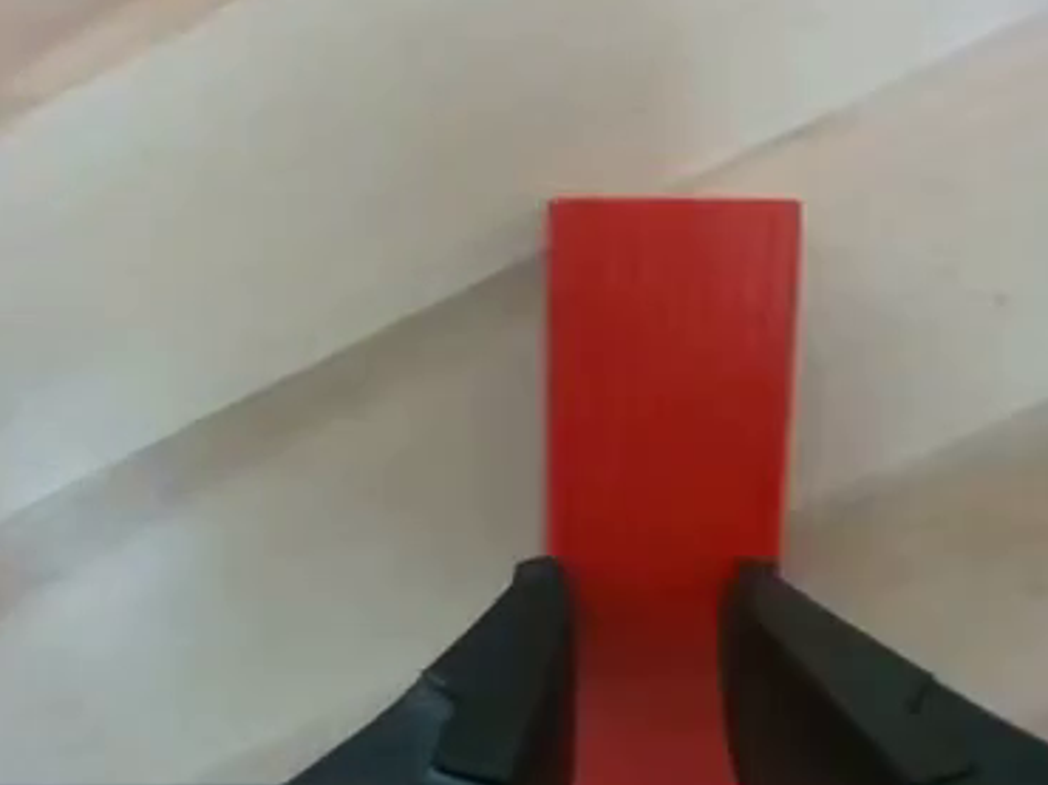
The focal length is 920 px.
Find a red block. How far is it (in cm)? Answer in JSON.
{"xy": [675, 406], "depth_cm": 10.2}
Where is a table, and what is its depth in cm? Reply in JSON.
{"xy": [77, 290], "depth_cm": 12.0}
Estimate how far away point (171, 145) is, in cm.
11.6
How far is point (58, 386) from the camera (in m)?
0.123
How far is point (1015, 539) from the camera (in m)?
0.128
